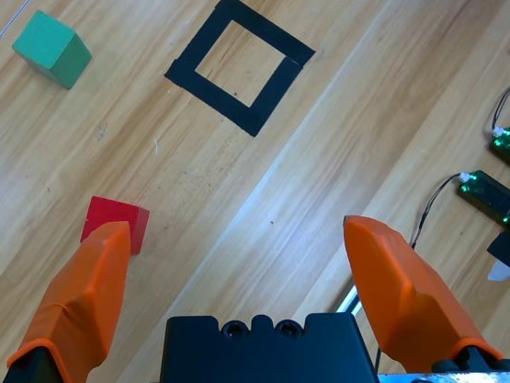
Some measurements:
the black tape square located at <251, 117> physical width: 10.1 centimeters.
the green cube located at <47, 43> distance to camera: 29.9 centimeters.
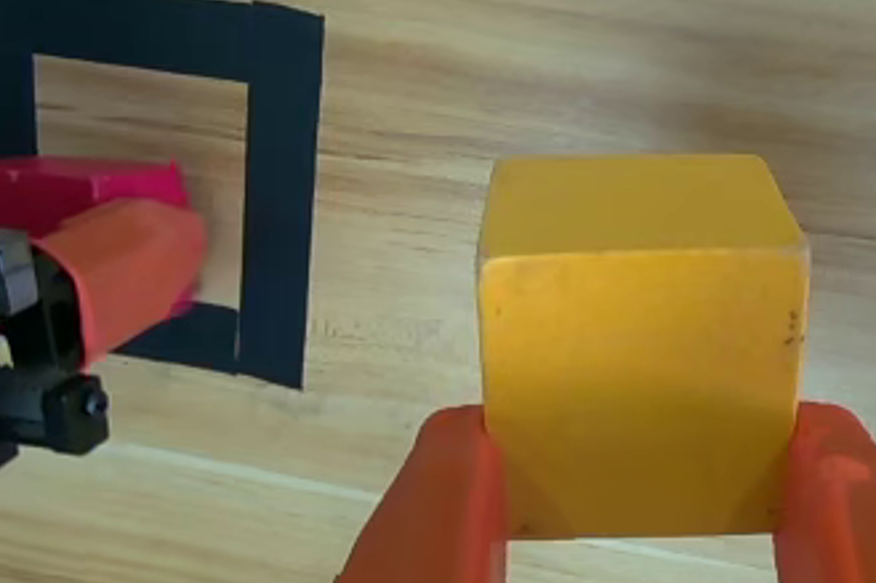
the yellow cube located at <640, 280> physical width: 3.9 centimeters.
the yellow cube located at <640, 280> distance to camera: 12.5 centimeters.
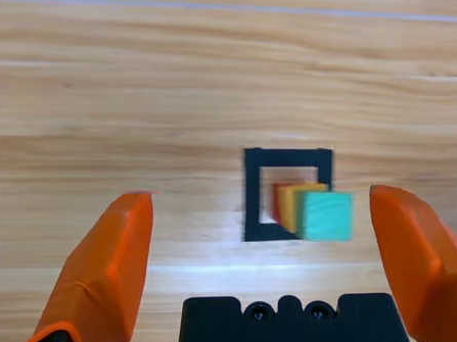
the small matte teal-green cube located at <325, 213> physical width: 5.3 centimeters.
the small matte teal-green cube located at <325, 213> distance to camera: 37.3 centimeters.
